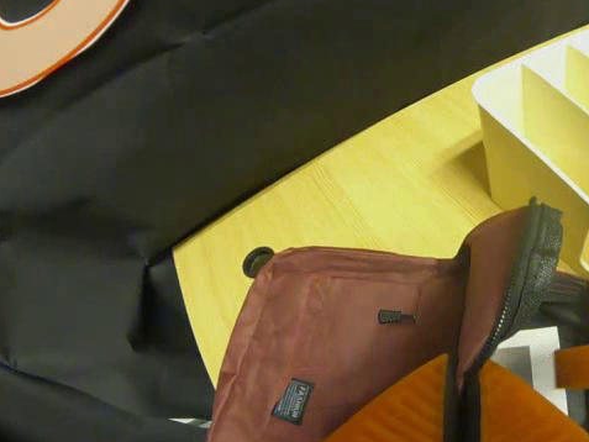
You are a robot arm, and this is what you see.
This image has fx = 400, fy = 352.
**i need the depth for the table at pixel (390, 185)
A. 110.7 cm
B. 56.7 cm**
B

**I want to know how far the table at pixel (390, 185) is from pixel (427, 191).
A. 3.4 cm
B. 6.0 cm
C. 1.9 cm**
B

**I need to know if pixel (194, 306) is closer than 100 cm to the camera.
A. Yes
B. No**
A

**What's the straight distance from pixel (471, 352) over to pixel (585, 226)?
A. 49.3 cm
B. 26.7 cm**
B

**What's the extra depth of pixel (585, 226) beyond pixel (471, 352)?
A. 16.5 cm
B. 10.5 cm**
A

